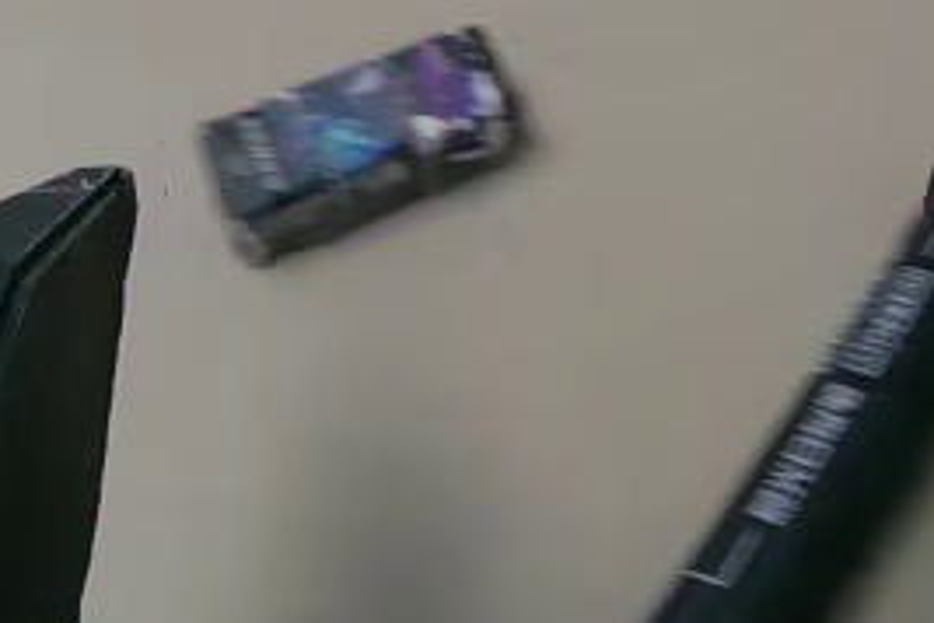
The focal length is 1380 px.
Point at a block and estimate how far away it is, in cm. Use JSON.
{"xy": [365, 141], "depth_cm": 18.4}
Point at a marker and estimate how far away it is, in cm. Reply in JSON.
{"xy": [795, 474], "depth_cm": 15.9}
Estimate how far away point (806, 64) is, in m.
0.205
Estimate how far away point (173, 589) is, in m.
0.166
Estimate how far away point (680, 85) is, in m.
0.203
